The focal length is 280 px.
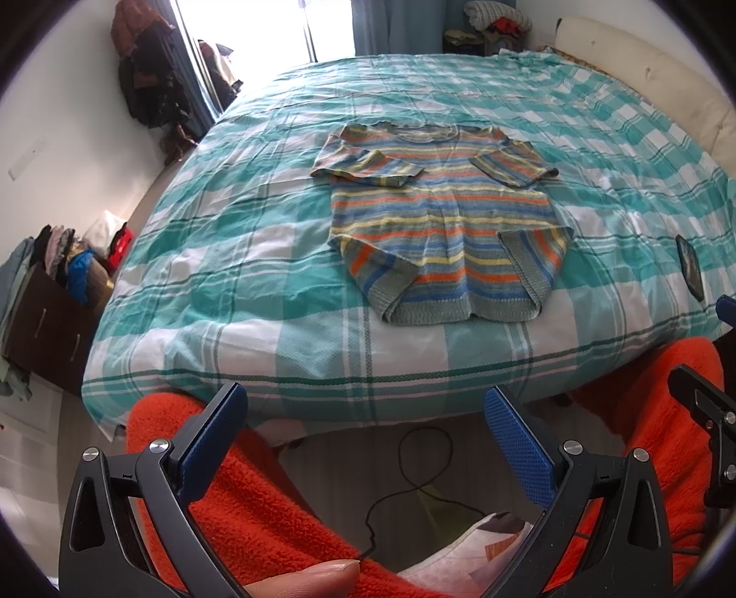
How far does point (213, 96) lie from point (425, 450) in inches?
120.95

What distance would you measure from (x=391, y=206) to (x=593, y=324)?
307mm

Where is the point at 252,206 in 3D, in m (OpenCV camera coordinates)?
(-0.195, -0.171, 0.444)

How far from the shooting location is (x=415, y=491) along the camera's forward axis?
0.560 m

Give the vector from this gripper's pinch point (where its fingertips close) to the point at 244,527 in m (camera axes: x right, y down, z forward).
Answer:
(-0.091, 0.133, 0.021)

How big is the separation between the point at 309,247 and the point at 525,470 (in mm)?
342

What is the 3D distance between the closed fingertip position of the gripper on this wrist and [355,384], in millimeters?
142

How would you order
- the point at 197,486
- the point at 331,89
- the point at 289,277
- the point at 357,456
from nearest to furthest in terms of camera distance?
the point at 197,486
the point at 289,277
the point at 357,456
the point at 331,89

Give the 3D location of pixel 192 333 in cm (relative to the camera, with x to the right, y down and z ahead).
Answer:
(-20.9, 3.4, 29.9)

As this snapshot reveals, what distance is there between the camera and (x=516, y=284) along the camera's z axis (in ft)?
0.939

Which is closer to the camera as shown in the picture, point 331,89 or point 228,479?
point 228,479

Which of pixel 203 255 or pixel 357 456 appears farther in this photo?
pixel 357 456

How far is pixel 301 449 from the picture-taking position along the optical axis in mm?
639

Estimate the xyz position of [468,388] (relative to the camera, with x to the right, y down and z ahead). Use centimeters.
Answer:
(10.3, 8.4, 26.5)

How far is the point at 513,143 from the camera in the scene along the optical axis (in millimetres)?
474

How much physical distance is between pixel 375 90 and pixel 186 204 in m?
0.677

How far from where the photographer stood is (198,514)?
145 mm

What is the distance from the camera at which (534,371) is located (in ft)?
0.856

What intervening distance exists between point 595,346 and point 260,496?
0.383m

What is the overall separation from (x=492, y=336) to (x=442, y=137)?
0.450 metres

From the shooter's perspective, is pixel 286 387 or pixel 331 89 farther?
pixel 331 89

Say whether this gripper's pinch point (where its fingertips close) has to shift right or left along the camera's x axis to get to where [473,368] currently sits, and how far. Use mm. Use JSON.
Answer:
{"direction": "right", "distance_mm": 106}

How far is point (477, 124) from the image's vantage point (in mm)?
548

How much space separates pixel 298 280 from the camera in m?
0.327

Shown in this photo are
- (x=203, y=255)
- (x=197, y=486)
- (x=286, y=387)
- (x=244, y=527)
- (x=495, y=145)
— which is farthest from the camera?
(x=495, y=145)

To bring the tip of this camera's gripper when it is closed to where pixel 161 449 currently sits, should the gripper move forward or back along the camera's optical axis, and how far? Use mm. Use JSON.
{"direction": "back", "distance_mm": 70}

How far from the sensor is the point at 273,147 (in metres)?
0.560
